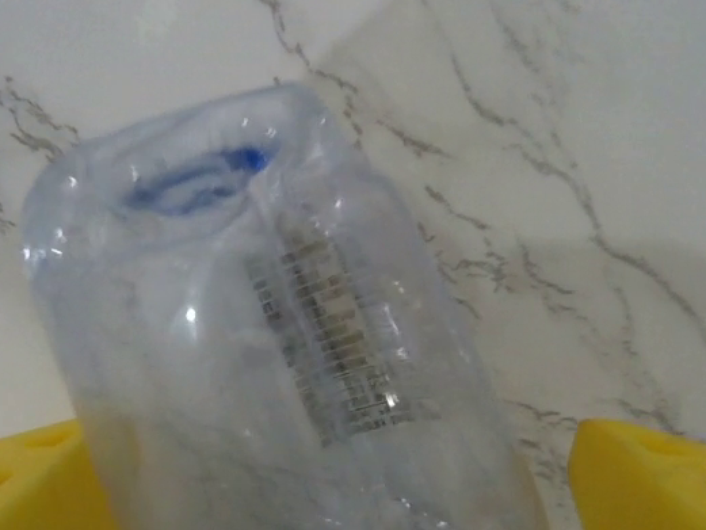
Q1. From the camera's point of view, is the spot at [16, 33] more than 20 cm away? Format: JSON
A1. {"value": false}

Q2. How much extra depth does the spot at [437, 151] have over the spot at [118, 312], in centimetres? Format: JSON
A2. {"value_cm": 2.4}

Q3. How far off is the spot at [64, 2] from whoever took this picture, in centimetres? Format: JSON
A3. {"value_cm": 10.3}

Q4. Measure how far the spot at [16, 33] and the spot at [632, 397] are from each other. Use centimetres. Format: JSON
A4. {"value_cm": 14.5}

Q5. Distance from the spot at [64, 2] to the spot at [369, 422], in centimetres? Format: JSON
A5. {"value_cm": 9.9}

Q6. Does the spot at [50, 311] lie beyond 20 cm of the camera? Format: JSON
A6. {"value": false}

Q7. How much greater is the camera distance to the spot at [632, 397] than to the spot at [369, 422], in centimetres? Format: JSON
A7. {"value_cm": 2.2}

Q8. How distant is the spot at [118, 312] from the spot at [50, 311], in centimetres? Format: JSON
A8. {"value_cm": 1.4}

